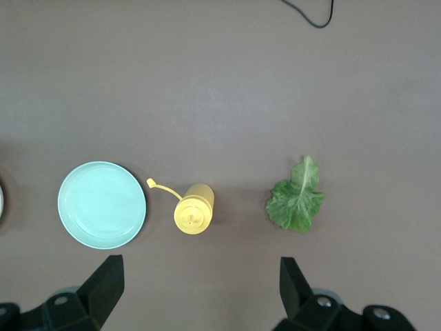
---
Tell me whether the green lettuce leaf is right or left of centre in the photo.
right
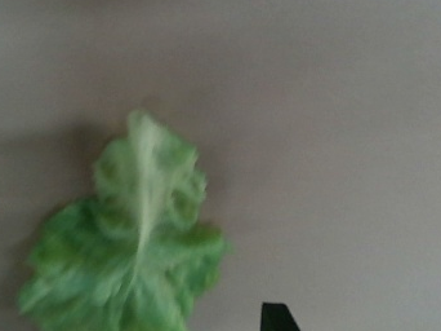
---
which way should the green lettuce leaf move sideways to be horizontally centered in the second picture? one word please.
right
